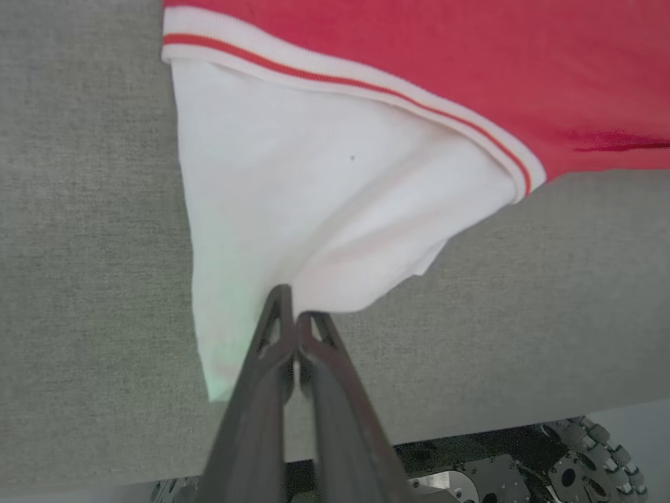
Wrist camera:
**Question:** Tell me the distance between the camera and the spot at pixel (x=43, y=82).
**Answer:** 110 millimetres.

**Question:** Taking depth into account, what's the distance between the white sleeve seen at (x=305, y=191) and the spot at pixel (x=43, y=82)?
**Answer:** 103 millimetres.

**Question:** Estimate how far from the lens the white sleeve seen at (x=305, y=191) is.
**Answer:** 136 millimetres.

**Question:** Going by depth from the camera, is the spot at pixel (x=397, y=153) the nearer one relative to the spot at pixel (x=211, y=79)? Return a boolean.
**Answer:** False

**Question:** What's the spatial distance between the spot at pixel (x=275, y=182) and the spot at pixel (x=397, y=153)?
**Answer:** 54 millimetres.

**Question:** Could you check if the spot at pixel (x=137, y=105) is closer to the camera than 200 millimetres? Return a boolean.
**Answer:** True

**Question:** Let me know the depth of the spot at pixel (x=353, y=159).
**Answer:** 142 millimetres.

